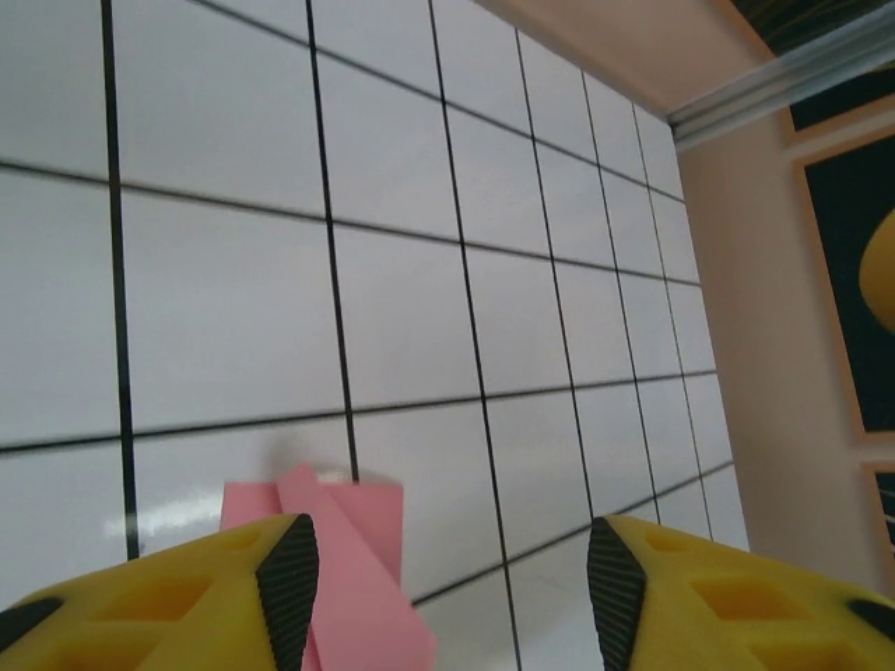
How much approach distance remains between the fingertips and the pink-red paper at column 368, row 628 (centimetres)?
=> 10.2 centimetres.
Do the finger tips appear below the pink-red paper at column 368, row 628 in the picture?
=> No.
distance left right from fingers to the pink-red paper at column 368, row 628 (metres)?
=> Left by 0.038 metres.
